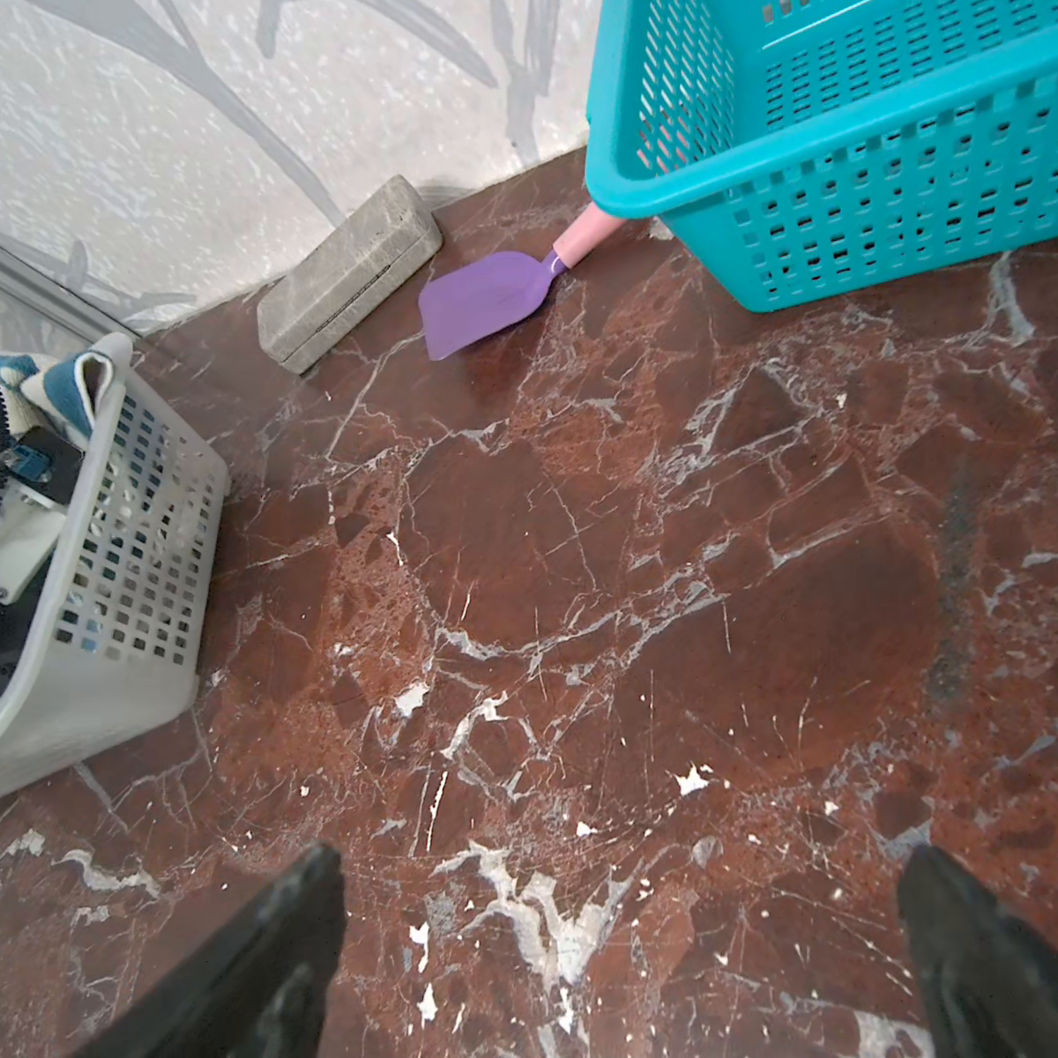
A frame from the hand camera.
Figure out the length of the grey block at (387,240). Tell me briefly.

around 162 mm

The grey block at (387,240) — how wide is it in reality? Tell me briefly.

Close to 67 mm.

Please tell me the depth of the grey block at (387,240) as seen from the camera. Tell me briefly.

440 mm, roughly.

Compute the depth of the purple spatula at (488,295) in camera coordinates. Answer in a sentence.

That's 384 mm.

